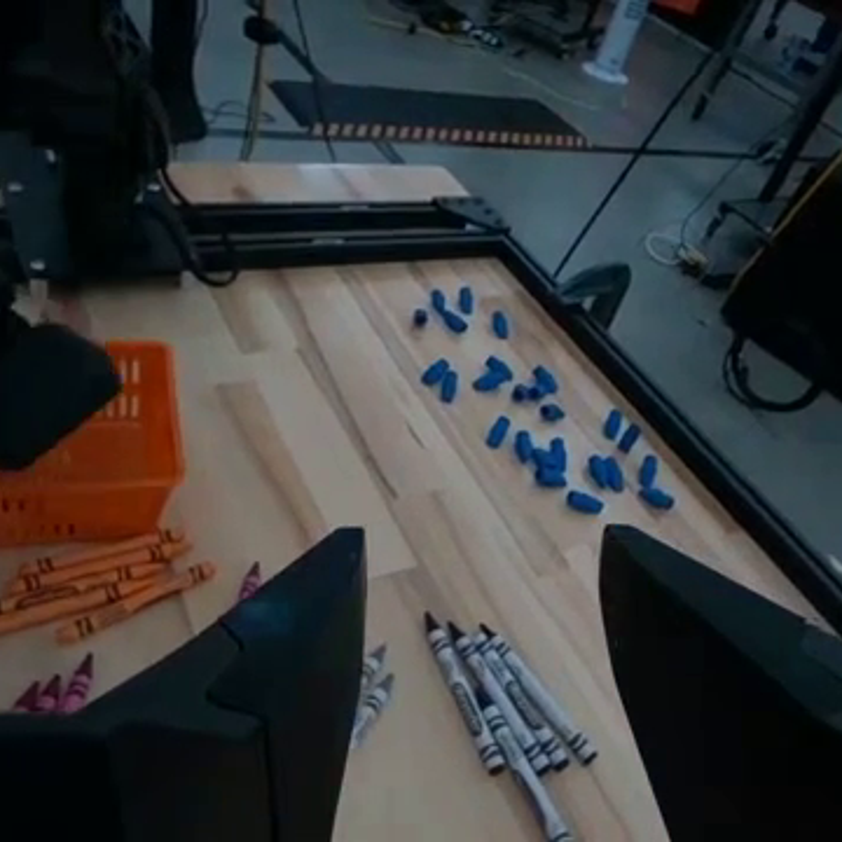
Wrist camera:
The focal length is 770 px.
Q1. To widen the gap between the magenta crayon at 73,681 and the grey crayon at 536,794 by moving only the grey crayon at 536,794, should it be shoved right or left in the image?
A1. right

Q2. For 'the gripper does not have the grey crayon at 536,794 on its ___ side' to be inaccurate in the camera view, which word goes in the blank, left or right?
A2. right

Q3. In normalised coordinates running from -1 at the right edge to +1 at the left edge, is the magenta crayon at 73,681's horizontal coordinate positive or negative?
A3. positive

